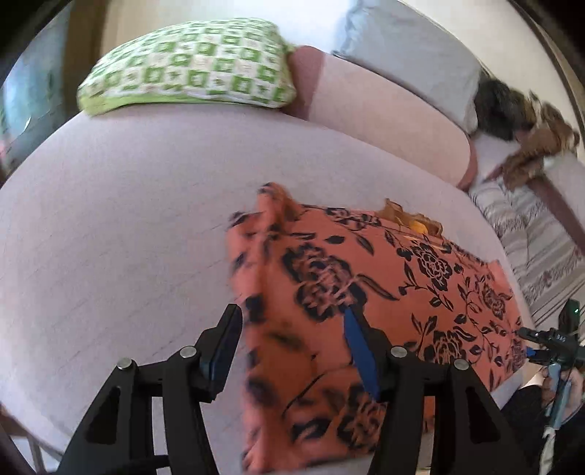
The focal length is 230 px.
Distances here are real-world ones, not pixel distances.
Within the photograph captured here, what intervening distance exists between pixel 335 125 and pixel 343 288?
1.654ft

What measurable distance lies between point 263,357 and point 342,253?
0.125 meters

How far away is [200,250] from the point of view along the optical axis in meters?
0.183

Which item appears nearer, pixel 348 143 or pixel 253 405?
pixel 253 405

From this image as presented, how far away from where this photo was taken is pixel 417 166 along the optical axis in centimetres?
58.3

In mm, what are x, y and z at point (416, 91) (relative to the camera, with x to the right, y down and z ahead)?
(398, -502, 498)

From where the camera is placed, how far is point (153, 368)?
0.216 ft

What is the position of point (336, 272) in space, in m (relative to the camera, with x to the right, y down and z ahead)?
(0.039, 0.020, 0.191)

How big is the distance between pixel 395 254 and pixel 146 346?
0.252m

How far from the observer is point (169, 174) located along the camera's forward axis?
0.232 metres

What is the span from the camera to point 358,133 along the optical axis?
53.6cm

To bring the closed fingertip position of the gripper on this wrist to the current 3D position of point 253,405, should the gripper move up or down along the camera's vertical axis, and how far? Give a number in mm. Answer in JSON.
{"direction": "down", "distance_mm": 49}

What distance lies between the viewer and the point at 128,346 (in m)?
0.116

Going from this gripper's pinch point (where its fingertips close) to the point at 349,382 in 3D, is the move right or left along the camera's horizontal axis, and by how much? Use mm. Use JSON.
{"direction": "right", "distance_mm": 40}

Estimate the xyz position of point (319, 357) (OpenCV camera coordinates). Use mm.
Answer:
(19, 72, 137)

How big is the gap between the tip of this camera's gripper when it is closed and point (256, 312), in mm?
23

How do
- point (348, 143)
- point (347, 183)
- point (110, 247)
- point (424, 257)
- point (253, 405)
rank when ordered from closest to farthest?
point (253, 405), point (110, 247), point (424, 257), point (347, 183), point (348, 143)

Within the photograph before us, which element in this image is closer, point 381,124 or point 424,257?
point 424,257

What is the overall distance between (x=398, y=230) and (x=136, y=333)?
0.304 m

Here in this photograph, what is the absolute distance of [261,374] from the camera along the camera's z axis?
110 millimetres

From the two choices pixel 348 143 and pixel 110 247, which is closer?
pixel 110 247

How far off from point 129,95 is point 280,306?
0.500 m

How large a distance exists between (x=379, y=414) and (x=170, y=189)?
0.286 metres

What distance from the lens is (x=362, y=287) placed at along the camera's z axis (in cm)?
18.8

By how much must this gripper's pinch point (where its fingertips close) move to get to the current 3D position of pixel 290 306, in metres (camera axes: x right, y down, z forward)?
(0.000, 0.005, 0.023)

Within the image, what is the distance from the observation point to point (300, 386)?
0.117 metres

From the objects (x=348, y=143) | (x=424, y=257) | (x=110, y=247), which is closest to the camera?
(x=110, y=247)
